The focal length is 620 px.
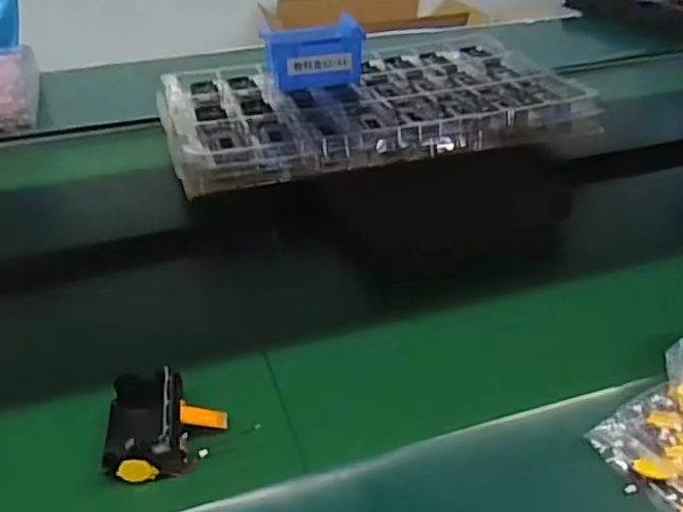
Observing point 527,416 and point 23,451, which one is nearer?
point 527,416

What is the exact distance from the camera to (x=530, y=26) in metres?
1.37

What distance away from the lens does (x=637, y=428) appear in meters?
0.42

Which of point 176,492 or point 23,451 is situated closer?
point 176,492

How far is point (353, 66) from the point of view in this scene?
801 millimetres

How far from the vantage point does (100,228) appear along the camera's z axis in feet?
3.79

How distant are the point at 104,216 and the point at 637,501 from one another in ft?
3.30

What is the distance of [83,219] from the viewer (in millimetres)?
1141

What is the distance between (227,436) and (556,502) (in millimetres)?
215

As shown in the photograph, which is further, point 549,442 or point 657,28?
point 657,28

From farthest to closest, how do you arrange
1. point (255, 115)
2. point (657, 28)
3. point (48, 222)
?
1. point (657, 28)
2. point (48, 222)
3. point (255, 115)

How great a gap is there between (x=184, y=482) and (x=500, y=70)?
69.7 centimetres

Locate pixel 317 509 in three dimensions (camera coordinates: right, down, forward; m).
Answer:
(-0.014, 0.150, 0.370)

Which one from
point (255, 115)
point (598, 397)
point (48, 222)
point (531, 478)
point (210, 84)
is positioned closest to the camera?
point (531, 478)

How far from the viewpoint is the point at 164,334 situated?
755mm

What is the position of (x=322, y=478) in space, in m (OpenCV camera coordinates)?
(-0.012, 0.137, 0.384)

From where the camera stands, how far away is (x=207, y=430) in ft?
1.40

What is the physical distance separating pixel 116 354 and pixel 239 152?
28.3cm

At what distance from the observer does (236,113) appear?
74.5 cm

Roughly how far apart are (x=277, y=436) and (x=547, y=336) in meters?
0.38

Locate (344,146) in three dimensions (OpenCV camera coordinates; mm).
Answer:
(3, -119, 677)

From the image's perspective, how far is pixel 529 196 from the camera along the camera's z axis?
29.31 inches

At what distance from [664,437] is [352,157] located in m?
0.40
